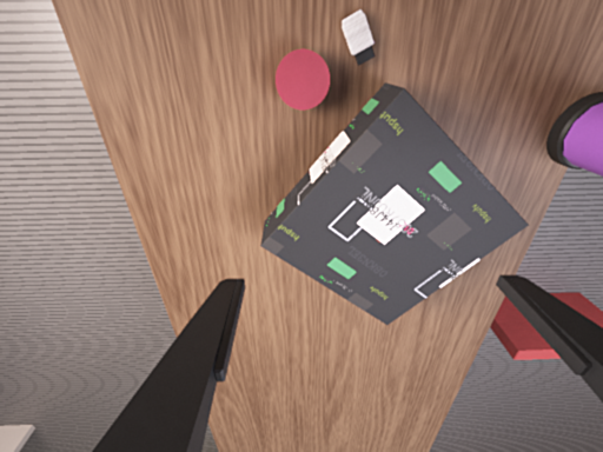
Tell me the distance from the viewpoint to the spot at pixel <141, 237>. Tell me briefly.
Close to 421 mm.

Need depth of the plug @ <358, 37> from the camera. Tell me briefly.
About 293 mm from the camera.

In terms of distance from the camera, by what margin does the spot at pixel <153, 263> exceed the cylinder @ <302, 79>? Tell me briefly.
147 mm farther.

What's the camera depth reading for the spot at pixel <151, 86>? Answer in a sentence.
It's about 319 mm away.

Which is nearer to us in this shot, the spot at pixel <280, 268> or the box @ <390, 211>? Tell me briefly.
The box @ <390, 211>, by the look of it.

